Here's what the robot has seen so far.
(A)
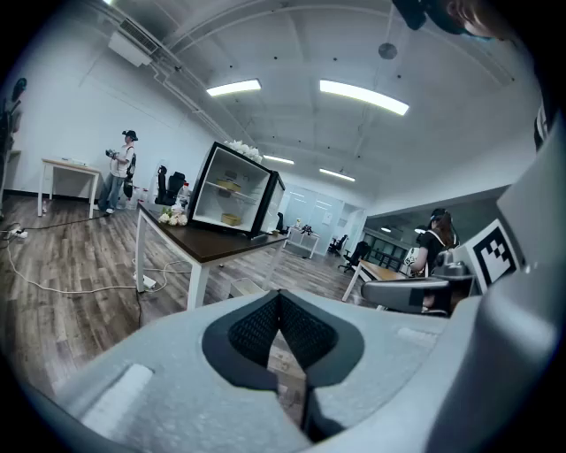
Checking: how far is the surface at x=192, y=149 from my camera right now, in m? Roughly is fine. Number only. 3.0
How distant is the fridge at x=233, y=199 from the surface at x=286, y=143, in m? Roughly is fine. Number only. 4.7
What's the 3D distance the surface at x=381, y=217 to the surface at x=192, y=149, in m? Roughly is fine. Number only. 6.4
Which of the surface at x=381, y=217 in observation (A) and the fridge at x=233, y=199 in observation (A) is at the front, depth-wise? fridge at x=233, y=199 in observation (A)
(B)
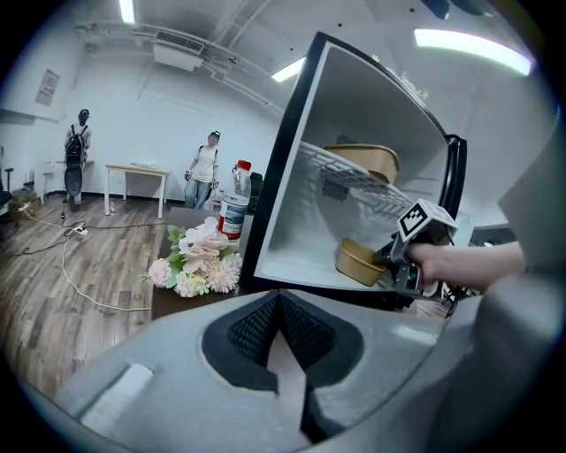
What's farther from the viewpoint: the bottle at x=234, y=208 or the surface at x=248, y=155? surface at x=248, y=155
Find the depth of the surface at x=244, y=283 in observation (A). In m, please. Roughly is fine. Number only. 1.5
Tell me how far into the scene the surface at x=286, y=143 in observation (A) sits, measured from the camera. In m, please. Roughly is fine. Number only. 4.7
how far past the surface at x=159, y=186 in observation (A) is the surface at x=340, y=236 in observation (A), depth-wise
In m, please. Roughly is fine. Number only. 3.5
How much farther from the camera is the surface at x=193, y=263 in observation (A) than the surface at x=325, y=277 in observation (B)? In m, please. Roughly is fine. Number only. 0.2
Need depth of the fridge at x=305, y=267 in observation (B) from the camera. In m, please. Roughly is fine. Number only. 0.3
